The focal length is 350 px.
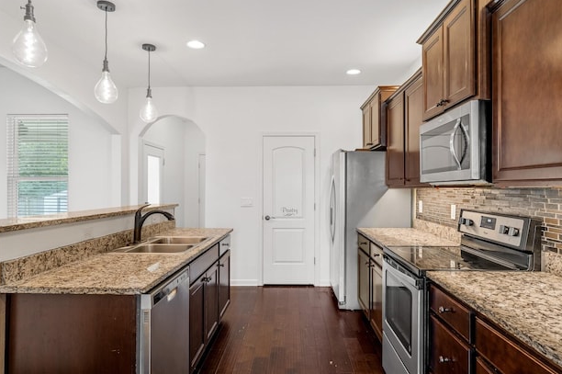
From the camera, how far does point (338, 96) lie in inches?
180

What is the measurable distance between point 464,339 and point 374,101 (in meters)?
2.92

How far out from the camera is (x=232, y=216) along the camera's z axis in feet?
15.2

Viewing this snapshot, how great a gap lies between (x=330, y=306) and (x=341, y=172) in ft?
4.87

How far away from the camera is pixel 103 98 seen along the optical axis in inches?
103

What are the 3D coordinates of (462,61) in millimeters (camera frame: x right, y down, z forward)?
(951, -659, 1802)

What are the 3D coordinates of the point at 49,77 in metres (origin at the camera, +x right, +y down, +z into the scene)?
(-2.15, -1.01, 3.22)

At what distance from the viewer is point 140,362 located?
5.01ft

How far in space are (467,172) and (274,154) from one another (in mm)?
3104

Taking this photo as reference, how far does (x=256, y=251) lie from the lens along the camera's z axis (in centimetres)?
463

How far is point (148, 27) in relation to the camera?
2907 millimetres

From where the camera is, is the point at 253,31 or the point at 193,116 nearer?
the point at 253,31

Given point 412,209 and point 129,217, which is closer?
point 129,217

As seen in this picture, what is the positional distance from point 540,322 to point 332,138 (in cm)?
366

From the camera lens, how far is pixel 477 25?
1.69 m

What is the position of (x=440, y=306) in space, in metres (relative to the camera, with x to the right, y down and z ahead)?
(0.77, 0.58, 1.66)

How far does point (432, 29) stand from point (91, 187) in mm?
4325

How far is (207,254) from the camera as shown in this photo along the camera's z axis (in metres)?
2.61

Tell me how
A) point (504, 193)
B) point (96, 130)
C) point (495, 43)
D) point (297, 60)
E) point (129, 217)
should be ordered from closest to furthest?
point (495, 43) < point (504, 193) < point (129, 217) < point (297, 60) < point (96, 130)

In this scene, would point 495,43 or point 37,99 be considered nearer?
point 495,43

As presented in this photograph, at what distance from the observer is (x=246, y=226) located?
464 centimetres

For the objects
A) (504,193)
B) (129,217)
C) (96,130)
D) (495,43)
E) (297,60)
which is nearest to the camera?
(495,43)

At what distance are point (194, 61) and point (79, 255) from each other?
239 cm
